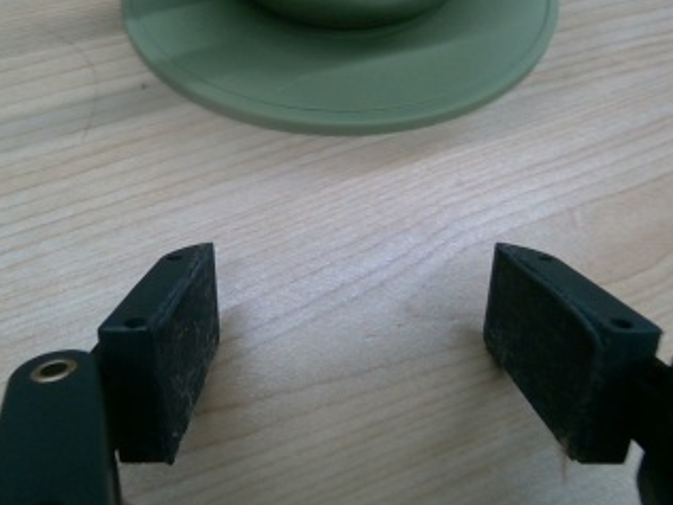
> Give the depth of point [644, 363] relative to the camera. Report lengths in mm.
72 millimetres, roughly.
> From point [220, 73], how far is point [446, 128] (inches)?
Roughly 3.7 inches in a straight line.
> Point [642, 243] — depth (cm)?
Close to 16.6 centimetres.
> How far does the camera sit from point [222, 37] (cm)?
Point [222, 37] sits about 19.6 centimetres away.
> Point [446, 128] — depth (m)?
The camera is 0.188 metres from point [446, 128].
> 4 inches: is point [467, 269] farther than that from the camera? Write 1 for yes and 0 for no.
1
